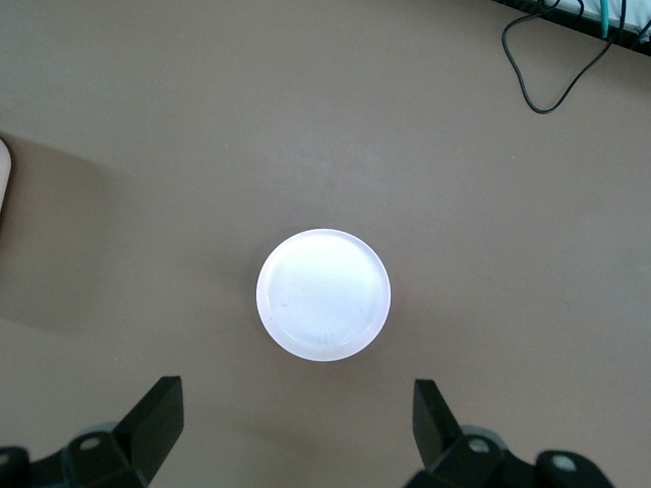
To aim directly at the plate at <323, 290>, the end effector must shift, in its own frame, down.
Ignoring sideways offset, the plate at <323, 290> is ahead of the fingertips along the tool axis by 39.0 centimetres.
